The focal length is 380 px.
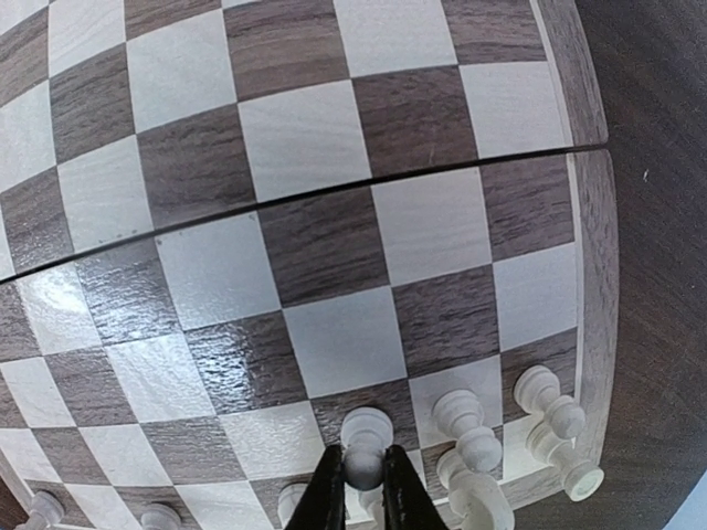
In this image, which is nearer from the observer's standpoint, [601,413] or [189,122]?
[189,122]

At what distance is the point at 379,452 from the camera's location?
0.09 m

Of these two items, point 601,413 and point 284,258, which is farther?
point 601,413

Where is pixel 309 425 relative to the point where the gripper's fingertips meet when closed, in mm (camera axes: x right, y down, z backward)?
(-17, -3, -17)

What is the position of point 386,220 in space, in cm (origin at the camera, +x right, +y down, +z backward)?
(0.7, -1.1, -9.9)

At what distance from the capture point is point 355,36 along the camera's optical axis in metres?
0.09

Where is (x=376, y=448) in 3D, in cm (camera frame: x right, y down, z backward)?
(0.4, 4.8, -8.8)

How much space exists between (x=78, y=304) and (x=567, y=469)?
167 mm

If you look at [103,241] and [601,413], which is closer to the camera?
[103,241]

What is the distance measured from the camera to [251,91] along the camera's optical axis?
0.292 feet

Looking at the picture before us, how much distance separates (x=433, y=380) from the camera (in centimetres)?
11.0

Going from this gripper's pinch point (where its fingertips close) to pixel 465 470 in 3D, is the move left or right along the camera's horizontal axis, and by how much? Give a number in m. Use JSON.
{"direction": "right", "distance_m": 0.033}

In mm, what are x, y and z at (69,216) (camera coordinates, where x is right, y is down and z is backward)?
(-88, -14, -89)

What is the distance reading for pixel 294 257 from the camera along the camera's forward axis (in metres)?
0.10

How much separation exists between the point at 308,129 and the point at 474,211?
50 millimetres

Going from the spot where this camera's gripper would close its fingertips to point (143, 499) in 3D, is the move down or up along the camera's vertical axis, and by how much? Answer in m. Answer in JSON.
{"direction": "down", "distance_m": 0.040}

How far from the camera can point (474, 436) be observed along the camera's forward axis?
3.65 inches

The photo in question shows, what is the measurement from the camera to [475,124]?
3.79 inches

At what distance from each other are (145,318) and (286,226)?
0.05m

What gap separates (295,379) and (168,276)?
4.7cm

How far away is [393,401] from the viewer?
110 mm

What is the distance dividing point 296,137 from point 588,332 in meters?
0.11

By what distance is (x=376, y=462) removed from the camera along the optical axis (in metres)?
0.08

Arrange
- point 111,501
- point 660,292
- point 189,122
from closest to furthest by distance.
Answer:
point 189,122
point 111,501
point 660,292

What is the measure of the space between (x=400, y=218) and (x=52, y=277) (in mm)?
110

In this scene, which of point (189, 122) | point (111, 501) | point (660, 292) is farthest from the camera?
point (660, 292)

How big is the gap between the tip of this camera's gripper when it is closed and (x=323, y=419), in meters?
0.02
